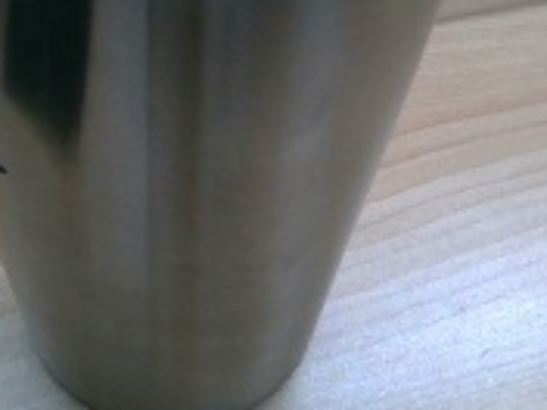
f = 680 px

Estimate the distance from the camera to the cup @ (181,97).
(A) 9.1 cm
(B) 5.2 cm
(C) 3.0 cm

A

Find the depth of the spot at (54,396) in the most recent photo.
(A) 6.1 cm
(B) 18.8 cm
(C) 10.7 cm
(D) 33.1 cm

B

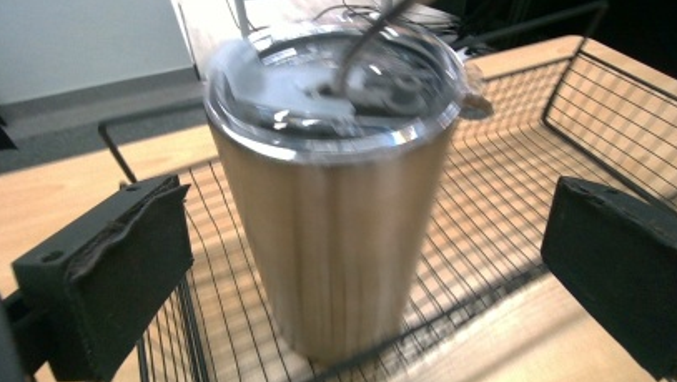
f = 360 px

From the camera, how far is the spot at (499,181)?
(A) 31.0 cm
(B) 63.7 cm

A

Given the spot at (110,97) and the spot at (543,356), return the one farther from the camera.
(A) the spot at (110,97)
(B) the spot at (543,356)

A

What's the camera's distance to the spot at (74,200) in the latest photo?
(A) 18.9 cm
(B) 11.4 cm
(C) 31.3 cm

C

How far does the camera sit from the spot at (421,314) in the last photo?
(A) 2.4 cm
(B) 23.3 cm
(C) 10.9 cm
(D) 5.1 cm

B

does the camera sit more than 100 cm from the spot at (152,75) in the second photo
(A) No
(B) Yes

B

